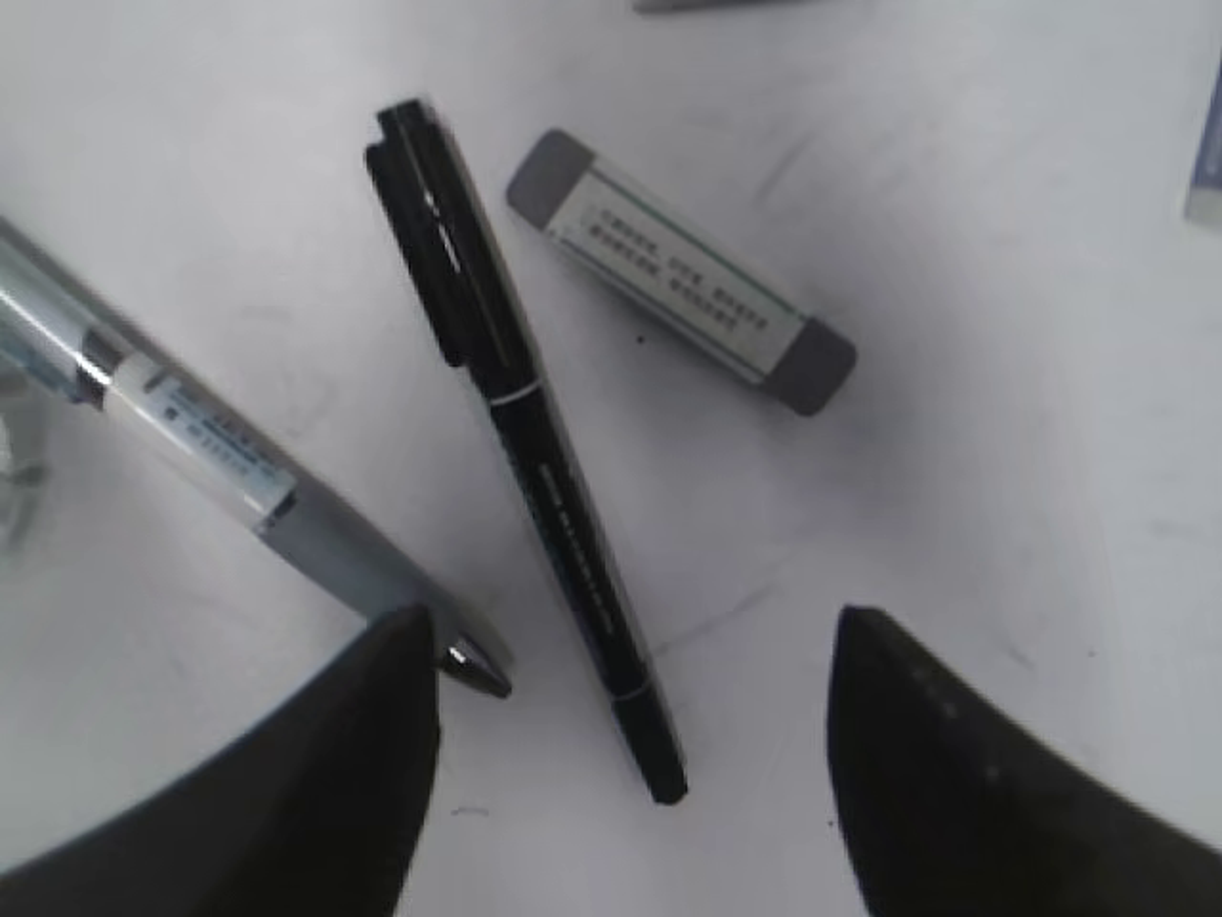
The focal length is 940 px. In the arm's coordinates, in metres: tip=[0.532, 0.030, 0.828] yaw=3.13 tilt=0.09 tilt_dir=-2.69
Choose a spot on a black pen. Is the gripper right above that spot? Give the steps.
Black pen: pixel (524, 430)
Spot straight below the gripper: (600, 495)
Error right in the image ≈ -0.013 m
Error up in the image ≈ 0.015 m
Image right, in the arm's axes = (cos(yaw), sin(yaw)) = (cos(3.13), sin(3.13)) = (-1.000, 0.012)
Image up, in the arm's axes = (-sin(yaw), cos(yaw)) = (-0.012, -1.000)
Move = error right × image right + error up × image up = -0.013 × (-1.000, 0.012) + 0.015 × (-0.012, -1.000) = (0.013, -0.015) m
Target = tip + move = (0.532, 0.030) + (0.013, -0.015) = (0.545, 0.015) m
Distance to move = √(0.013² + (-0.015)²) = 0.01985 m
Lined up (within 0.02 m)? 0.01985 < 0.02, so yes
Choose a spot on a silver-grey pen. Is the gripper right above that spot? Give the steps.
Silver-grey pen: pixel (230, 478)
Spot straight below the gripper: (600, 495)
Error right in the image ≈ -0.065 m
Error up in the image ≈ 0.006 m
Image right, in the arm's axes = (cos(yaw), sin(yaw)) = (cos(3.13), sin(3.13)) = (-1.000, 0.012)
Image up, in the arm's axes = (-sin(yaw), cos(yaw)) = (-0.012, -1.000)
Move = error right × image right + error up × image up = -0.065 × (-1.000, 0.012) + 0.006 × (-0.012, -1.000) = (0.065, -0.007) m
Target = tip + move = (0.532, 0.030) + (0.065, -0.007) = (0.597, 0.023) m
Distance to move = √(0.065² + (-0.007)²) = 0.065 m
Lined up (within 0.02 m)? 0.065 ≥ 0.02, so no
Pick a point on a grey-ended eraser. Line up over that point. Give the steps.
Grey-ended eraser: pixel (678, 274)
Spot straight below the gripper: (600, 495)
Error right in the image ≈ 0.013 m
Error up in the image ≈ 0.042 m
Image right, in the arm's axes = (cos(yaw), sin(yaw)) = (cos(3.13), sin(3.13)) = (-1.000, 0.012)
Image up, in the arm's axes = (-sin(yaw), cos(yaw)) = (-0.012, -1.000)
Move = error right × image right + error up × image up = 0.013 × (-1.000, 0.012) + 0.042 × (-0.012, -1.000) = (-0.014, -0.042) m
Target = tip + move = (0.532, 0.030) + (-0.014, -0.042) = (0.518, -0.012) m
Distance to move = √((-0.014)² + (-0.042)²) = 0.044 m
Lined up to begin with (within 0.02 m)? 0.044 ≥ 0.02, so no
